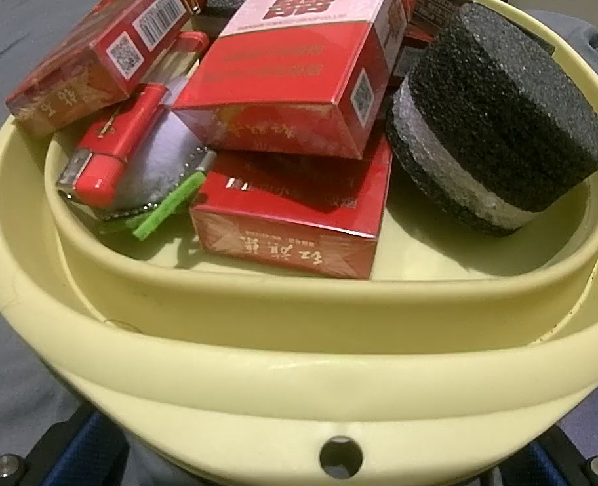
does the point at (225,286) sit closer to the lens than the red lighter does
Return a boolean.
True
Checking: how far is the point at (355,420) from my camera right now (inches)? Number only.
3.0
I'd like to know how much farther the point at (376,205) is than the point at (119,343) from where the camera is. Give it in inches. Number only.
2.8
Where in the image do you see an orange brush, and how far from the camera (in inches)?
Not in frame
